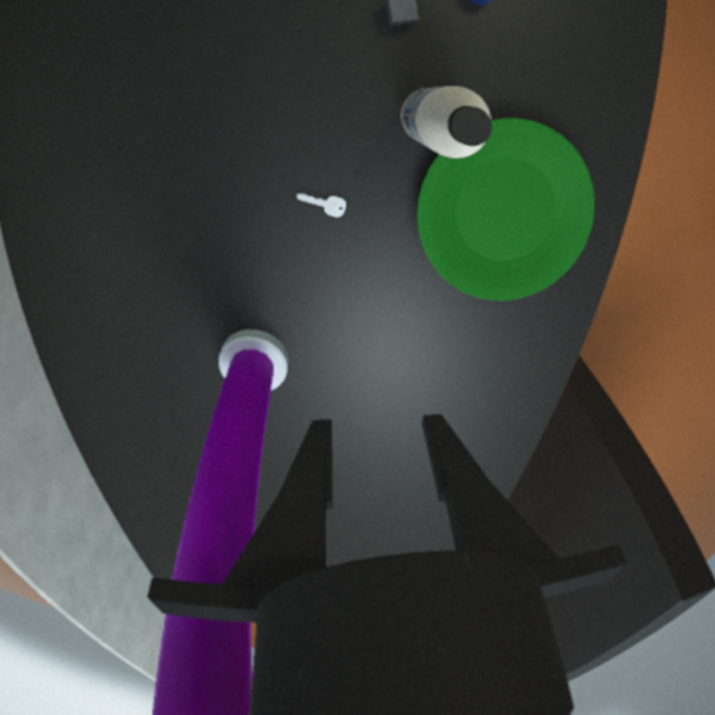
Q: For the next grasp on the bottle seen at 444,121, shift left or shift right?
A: Right
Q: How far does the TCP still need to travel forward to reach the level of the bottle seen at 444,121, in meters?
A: Approx. 0.224 meters
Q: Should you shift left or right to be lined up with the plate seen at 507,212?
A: Right
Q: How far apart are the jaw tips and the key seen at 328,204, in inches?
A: Approx. 13.8 inches
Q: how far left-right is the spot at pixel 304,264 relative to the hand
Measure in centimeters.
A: Left by 4.8 centimeters
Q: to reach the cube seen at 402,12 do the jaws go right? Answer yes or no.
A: Yes
